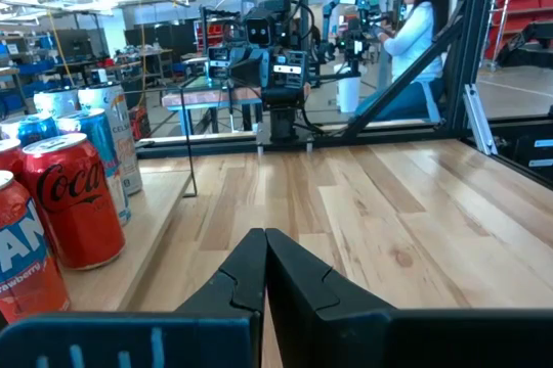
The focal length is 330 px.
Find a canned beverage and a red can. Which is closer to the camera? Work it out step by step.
Canned beverage: pixel (32, 128), depth: about 35.3 cm
Red can: pixel (64, 167), depth: about 27.9 cm
Compare the depths: 27.9 < 35.3
Closer to the camera: red can
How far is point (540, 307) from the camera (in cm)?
28.7
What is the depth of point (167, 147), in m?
0.808
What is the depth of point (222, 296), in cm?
6.2
